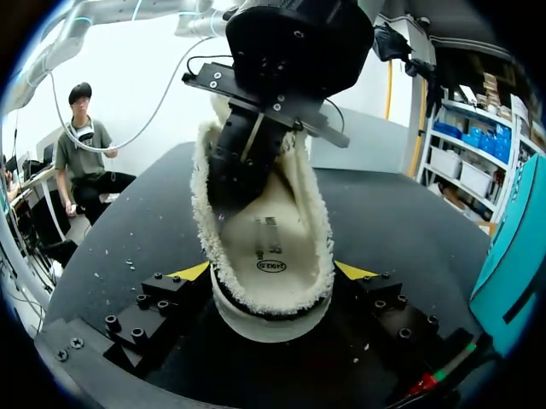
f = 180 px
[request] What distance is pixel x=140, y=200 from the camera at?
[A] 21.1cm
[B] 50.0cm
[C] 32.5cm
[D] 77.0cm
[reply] A
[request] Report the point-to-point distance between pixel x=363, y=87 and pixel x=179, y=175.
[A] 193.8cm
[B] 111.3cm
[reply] A
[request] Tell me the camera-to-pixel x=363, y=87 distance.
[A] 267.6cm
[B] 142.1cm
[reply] B
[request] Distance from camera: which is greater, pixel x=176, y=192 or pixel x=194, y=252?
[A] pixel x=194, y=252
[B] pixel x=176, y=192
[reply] B
